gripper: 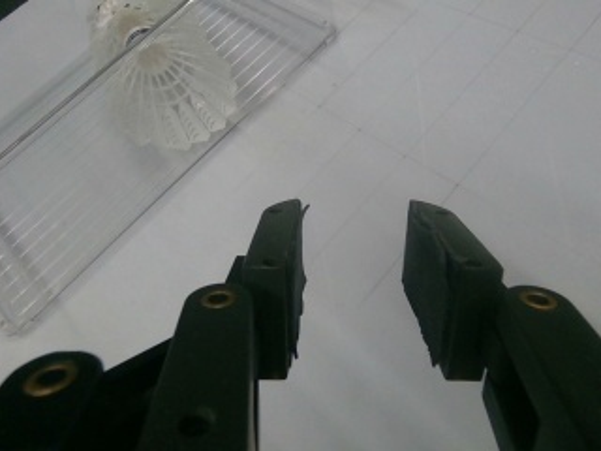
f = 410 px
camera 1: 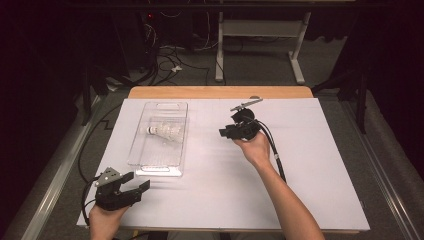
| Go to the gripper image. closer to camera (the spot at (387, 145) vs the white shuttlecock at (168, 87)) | The spot at (387, 145). |
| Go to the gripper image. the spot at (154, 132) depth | 252 millimetres. |
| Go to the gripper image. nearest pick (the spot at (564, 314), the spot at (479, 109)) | The spot at (564, 314). |
